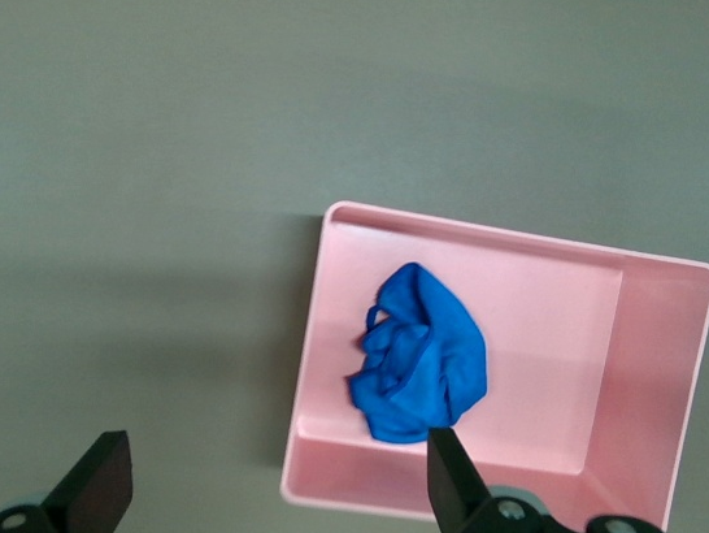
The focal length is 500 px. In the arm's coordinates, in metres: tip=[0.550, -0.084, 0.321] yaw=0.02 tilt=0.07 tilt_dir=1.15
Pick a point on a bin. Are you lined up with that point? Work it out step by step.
Bin: at (543, 317)
Going straight down, the gripper lands at: (287, 298)
Offset right in the picture ≈ 0.256 m
Offset up in the picture ≈ -0.023 m
Picture right, in the arm's axes = (cos(yaw), sin(yaw)) = (cos(0.02), sin(0.02)) = (1.000, 0.020)
Picture up, in the arm's axes = (-sin(yaw), cos(yaw)) = (-0.020, 1.000)
Move = offset right × picture right + offset up × picture up = 0.256 × (1.000, 0.020) + (-0.023) × (-0.020, 1.000) = (0.256, -0.018) m
Target = tip + move = (0.550, -0.084) + (0.256, -0.018) = (0.806, -0.102) m
Length of the move = √(0.256² + (-0.018)²) = 0.257 m
Lined up (within 0.02 m)? 0.257 ≥ 0.02, so no
